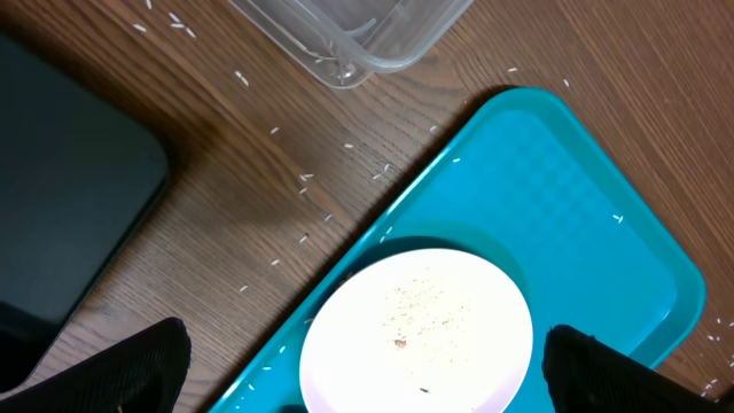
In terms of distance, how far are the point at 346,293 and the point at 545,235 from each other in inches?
6.67

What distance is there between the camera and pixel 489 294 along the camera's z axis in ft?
0.978

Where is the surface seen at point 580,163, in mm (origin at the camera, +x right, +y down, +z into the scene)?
(170, -35, 295)

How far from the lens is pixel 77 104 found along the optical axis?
0.220 metres

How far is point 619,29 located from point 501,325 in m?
0.247

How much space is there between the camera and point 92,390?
6.3cm

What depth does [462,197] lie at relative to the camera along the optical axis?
0.284 metres

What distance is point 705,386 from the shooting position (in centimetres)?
39.2

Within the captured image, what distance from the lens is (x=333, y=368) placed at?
0.940 ft

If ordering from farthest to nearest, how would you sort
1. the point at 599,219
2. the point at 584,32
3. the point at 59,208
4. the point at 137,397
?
the point at 599,219 → the point at 584,32 → the point at 59,208 → the point at 137,397

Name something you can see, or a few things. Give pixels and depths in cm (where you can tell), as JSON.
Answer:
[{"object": "black tray", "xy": [69, 207], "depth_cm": 23.2}, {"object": "counter", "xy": [642, 69], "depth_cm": 29.1}, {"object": "clear tub", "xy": [357, 33]}, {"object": "teal tray", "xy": [574, 196], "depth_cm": 30.2}, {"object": "round white plate", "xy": [419, 333], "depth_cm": 29.7}]

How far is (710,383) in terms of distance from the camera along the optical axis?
392 millimetres

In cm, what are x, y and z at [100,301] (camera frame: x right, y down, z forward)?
(-18.3, 6.4, 25.2)

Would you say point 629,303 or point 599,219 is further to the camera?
point 629,303

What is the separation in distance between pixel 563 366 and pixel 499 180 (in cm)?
21.5

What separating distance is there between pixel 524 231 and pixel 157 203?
27.2cm

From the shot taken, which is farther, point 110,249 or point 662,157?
point 662,157

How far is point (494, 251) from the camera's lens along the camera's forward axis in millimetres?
301
